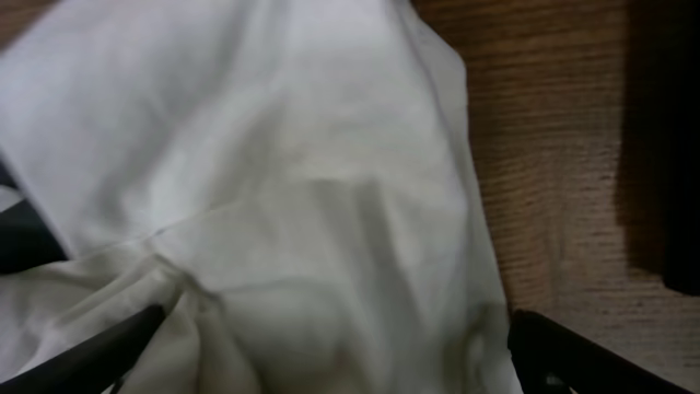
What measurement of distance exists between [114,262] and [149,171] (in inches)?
1.27

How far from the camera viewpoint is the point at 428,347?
9.7cm

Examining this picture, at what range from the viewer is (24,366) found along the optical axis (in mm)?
101

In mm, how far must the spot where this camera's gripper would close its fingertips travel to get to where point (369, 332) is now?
7

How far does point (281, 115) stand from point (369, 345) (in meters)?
0.065

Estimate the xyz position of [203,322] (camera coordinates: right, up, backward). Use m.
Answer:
(-0.041, -0.036, -0.101)

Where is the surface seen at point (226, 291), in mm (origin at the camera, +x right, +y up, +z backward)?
(-34, -27, -102)

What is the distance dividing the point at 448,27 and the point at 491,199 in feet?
0.163

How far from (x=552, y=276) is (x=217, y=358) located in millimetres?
97

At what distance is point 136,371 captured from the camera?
81 millimetres

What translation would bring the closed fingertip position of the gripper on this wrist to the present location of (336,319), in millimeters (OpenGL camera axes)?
(-3, 1, -2)

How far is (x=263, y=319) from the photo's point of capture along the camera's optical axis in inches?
3.98

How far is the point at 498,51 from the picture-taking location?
9.8 centimetres

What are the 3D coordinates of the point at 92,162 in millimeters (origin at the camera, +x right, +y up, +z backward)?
(-69, 9, -95)

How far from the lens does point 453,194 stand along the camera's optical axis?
8.5 centimetres

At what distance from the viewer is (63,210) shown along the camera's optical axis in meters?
0.100

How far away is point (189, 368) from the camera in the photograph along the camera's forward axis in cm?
9.4

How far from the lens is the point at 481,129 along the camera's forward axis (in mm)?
99

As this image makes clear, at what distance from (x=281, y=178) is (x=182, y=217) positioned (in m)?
0.032

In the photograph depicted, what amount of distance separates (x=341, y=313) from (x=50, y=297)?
0.286 ft

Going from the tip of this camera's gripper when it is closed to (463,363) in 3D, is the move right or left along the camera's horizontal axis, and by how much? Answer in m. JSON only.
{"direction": "right", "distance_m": 0.033}
